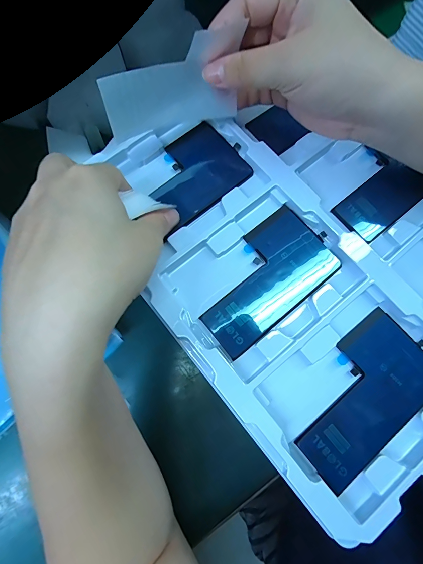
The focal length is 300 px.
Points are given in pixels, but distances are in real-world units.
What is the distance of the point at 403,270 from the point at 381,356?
0.215 feet

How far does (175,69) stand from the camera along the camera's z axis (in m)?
0.20

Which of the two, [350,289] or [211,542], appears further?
[211,542]

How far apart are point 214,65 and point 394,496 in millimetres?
296

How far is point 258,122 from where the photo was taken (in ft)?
0.84

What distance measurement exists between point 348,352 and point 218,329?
93mm

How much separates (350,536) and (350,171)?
25.5 centimetres

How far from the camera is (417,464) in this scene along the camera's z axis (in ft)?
0.62

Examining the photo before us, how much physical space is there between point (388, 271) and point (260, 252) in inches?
3.66

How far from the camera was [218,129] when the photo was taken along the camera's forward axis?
0.26 m

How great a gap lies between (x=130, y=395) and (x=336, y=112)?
11.86 inches

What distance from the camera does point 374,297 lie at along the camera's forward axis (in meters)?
0.22

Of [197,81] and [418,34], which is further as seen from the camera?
[418,34]

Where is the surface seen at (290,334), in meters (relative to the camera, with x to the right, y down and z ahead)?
(0.058, 0.038, 0.220)

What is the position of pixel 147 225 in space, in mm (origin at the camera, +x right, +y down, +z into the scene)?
(-37, -33, 178)

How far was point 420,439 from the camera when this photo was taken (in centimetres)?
20.0

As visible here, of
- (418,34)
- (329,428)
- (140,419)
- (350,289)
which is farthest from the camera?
(418,34)

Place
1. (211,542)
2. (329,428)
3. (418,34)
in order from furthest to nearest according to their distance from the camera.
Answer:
1. (211,542)
2. (418,34)
3. (329,428)

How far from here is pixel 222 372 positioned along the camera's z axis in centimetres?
20.2

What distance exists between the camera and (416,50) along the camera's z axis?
1.204 ft

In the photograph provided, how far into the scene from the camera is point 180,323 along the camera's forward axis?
0.692 ft

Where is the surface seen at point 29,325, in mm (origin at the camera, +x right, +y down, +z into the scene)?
(-73, 17, 121)
